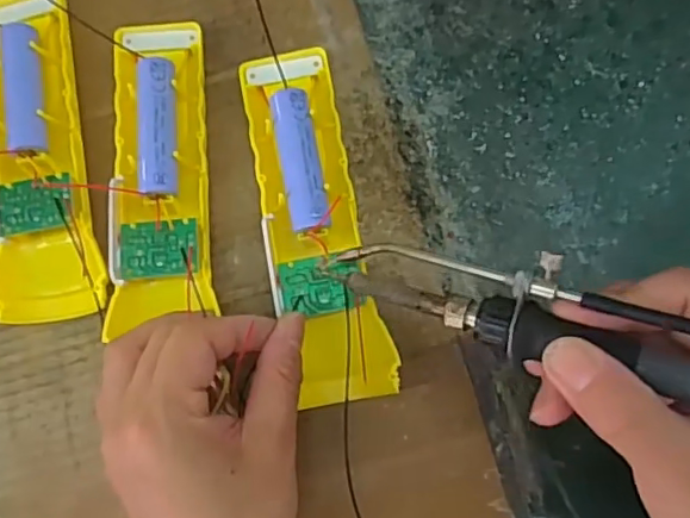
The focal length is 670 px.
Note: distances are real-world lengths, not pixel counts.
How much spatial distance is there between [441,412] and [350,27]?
0.607ft

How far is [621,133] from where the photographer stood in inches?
12.26

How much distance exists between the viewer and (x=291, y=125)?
0.288 meters

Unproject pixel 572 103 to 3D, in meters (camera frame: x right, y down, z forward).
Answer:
(0.106, -0.073, 0.314)

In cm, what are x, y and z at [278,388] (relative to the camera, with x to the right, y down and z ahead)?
(-2.6, 5.0, 25.9)

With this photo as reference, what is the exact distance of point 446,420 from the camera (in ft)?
0.992

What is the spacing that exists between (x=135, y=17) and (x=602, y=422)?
0.903 feet

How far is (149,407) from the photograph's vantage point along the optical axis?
22.7cm

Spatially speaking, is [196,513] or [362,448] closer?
[196,513]

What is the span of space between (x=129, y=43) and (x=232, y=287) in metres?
0.126

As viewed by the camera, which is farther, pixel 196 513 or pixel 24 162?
pixel 24 162

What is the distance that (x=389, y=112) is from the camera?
316 mm

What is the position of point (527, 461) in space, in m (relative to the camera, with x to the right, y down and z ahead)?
(0.081, 0.090, 0.304)

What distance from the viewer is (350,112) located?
1.035 ft

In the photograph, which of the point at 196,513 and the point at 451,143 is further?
the point at 451,143

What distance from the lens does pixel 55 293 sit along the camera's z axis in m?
0.301

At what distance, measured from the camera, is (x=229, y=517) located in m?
0.233

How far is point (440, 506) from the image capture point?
0.297 m

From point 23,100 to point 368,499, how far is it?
240 millimetres

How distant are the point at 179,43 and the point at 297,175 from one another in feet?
0.301
